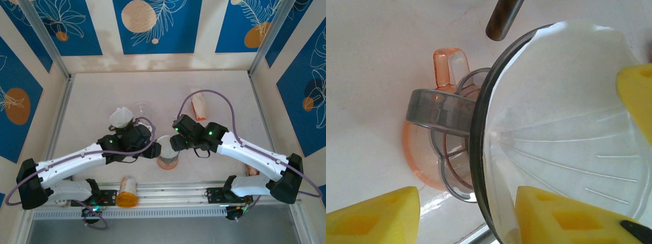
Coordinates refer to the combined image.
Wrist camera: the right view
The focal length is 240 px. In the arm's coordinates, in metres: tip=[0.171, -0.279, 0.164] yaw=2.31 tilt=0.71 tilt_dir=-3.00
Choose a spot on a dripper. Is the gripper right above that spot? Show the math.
Dripper: at (480, 146)
Where the gripper would land: (467, 198)
Error right in the image: about -0.002 m
Error up in the image: about 0.020 m
Image right, in the arm's axes = (cos(yaw), sin(yaw)) = (cos(2.31), sin(2.31)) = (-0.674, 0.739)
Image up, in the arm's axes = (-sin(yaw), cos(yaw)) = (-0.739, -0.674)
Move = error right * image right + error up * image up = -0.002 * (-0.674, 0.739) + 0.020 * (-0.739, -0.674) = (-0.013, -0.015) m
New position = tip + move = (0.171, -0.279) + (-0.013, -0.015) = (0.158, -0.294) m
Length of the move = sqrt((-0.013)^2 + (-0.015)^2) = 0.01985 m
Lined up (within 0.02 m)? 0.01985 < 0.02, so yes
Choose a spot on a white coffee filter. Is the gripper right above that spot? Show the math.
White coffee filter: at (566, 67)
Where the gripper would land: (467, 198)
Error right in the image: about 0.048 m
Error up in the image: about 0.055 m
Image right, in the arm's axes = (cos(yaw), sin(yaw)) = (cos(2.31), sin(2.31)) = (-0.674, 0.739)
Image up, in the arm's axes = (-sin(yaw), cos(yaw)) = (-0.739, -0.674)
Move = error right * image right + error up * image up = 0.048 * (-0.674, 0.739) + 0.055 * (-0.739, -0.674) = (-0.073, -0.002) m
New position = tip + move = (0.171, -0.279) + (-0.073, -0.002) = (0.098, -0.281) m
Length of the move = sqrt((-0.073)^2 + (-0.002)^2) = 0.073 m
Lined up (within 0.02 m)? 0.073 >= 0.02, so no
